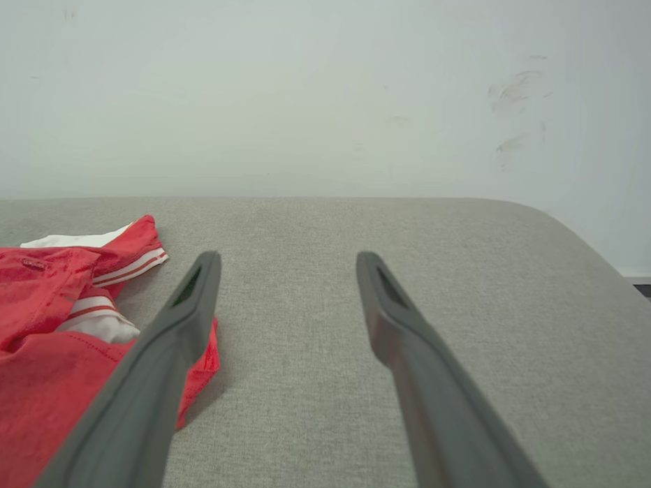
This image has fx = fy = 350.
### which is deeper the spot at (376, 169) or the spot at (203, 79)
the spot at (376, 169)

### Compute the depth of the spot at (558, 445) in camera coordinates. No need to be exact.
23 centimetres

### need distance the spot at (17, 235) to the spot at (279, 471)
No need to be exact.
43 centimetres

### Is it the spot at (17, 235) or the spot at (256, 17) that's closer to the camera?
the spot at (17, 235)

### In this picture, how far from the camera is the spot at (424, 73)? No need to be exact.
58 centimetres

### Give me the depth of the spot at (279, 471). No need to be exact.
20 centimetres

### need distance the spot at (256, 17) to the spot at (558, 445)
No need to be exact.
62 centimetres

